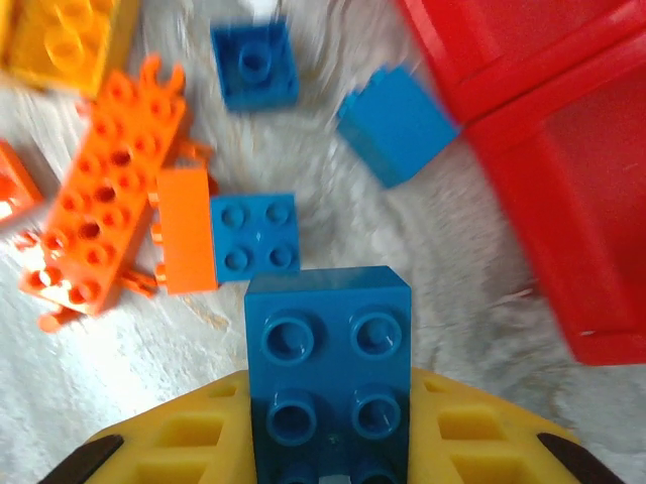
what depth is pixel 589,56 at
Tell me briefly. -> Pixel 589,56 appears at a camera distance of 13.3 cm.
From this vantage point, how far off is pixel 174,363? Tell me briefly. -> Pixel 174,363 has a depth from the camera of 18.0 cm.
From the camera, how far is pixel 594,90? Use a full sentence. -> The estimated depth of pixel 594,90 from the camera is 13.7 cm.
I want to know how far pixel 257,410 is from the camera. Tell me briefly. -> The camera depth at pixel 257,410 is 7.3 cm.
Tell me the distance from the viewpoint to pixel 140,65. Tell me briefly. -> The distance from the camera to pixel 140,65 is 17.8 cm.
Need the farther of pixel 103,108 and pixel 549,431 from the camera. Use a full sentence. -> Between pixel 549,431 and pixel 103,108, the one that lies farther from the camera is pixel 103,108.
